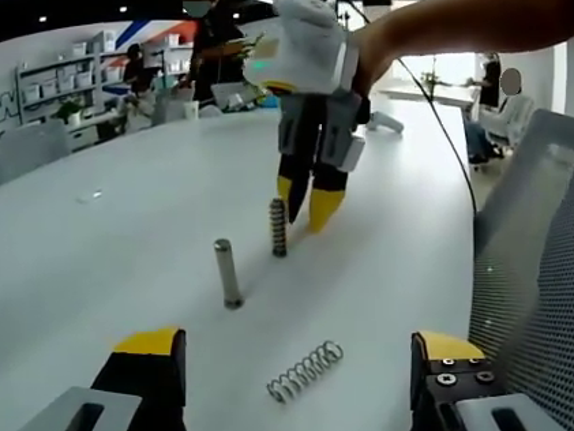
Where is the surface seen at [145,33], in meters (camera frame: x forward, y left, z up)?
(3.661, 2.420, 2.955)

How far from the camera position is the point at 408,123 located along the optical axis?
95.3 cm

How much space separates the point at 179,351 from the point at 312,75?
0.19 meters

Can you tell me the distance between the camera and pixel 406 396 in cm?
14.0

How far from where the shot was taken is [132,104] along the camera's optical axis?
7.775 ft

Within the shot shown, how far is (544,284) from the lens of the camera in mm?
149

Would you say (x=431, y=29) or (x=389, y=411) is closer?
(x=389, y=411)

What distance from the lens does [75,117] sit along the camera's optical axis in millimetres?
2453

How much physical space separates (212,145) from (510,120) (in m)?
3.60

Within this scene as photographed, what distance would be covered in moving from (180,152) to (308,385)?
2.224ft

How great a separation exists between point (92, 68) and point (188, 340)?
4797 mm

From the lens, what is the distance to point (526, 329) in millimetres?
141

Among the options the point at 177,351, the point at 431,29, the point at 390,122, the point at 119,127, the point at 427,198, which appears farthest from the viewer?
the point at 119,127

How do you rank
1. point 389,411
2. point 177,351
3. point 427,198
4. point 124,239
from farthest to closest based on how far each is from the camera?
point 427,198 → point 124,239 → point 389,411 → point 177,351

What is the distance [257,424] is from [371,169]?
0.45 metres

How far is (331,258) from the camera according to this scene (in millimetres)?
276

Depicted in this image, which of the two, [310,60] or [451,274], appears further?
[451,274]

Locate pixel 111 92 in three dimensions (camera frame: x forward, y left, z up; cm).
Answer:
(345.9, 268.0, 179.4)

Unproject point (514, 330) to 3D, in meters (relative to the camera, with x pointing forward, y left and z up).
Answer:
(0.151, -0.166, -0.089)

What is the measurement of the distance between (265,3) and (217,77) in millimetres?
4411

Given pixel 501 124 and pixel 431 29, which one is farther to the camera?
pixel 501 124

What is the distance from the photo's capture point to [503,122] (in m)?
2.65

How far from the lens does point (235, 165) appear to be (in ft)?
1.85
